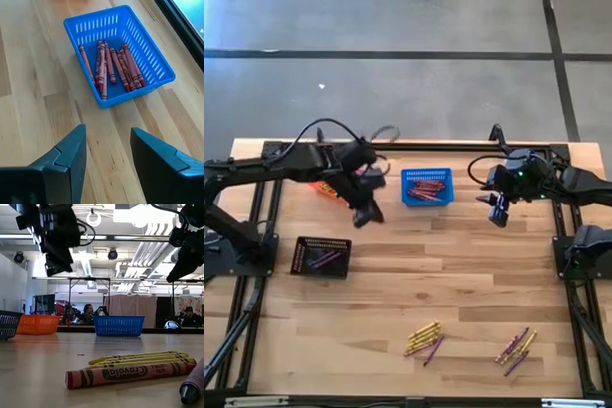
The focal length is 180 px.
**Question:** Forward distance along the approach axis, fingertips to the red crayons at (110, 67)? No need to be exact.
**Answer:** approx. 21 cm

**Question:** Is my end effector aligned on the red crayons at (110, 67) inside 3 cm? Return a boolean.
**Answer:** true

